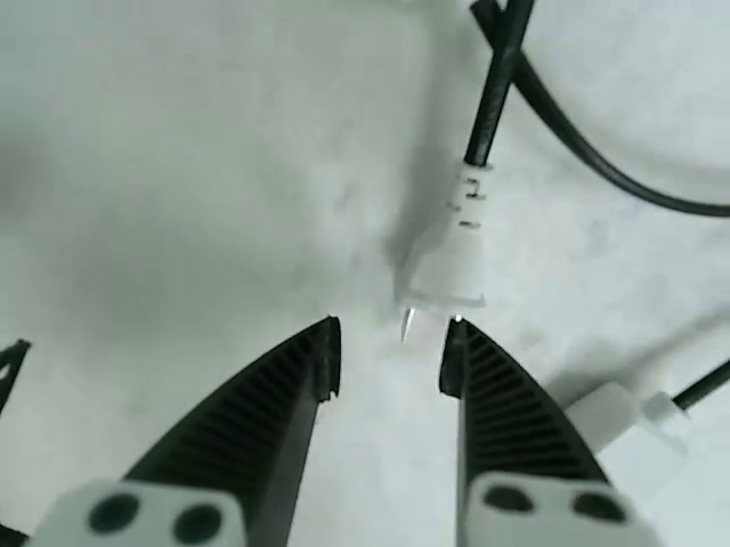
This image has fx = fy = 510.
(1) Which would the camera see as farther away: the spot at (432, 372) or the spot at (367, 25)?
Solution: the spot at (432, 372)
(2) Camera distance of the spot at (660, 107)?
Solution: about 4.8 inches
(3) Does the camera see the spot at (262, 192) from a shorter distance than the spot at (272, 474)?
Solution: nope
